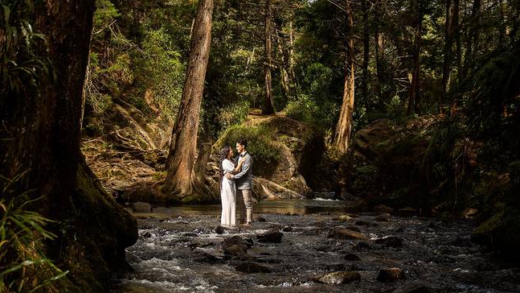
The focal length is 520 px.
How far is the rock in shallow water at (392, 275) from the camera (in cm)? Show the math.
Endpoints: (376, 276), (404, 274)
Real size ≈ 36.2 cm
Size in the image = sqrt((404 - 376)^2 + (276 - 274)^2) = 28 px
Depth = focal length * real size / size in the image = 520 * 36.2 / 28 = 672.3 cm
